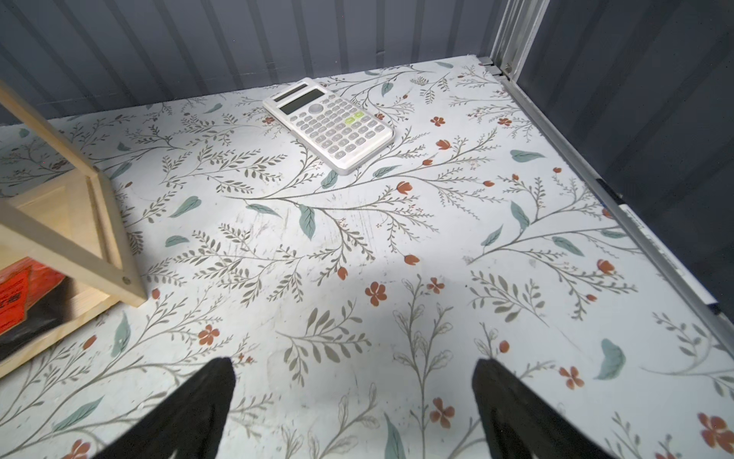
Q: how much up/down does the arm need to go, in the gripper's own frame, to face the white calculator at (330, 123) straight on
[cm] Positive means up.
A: 5.3
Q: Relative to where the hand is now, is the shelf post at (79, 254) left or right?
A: left
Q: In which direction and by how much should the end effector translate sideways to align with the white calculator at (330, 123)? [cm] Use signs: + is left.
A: 3.2
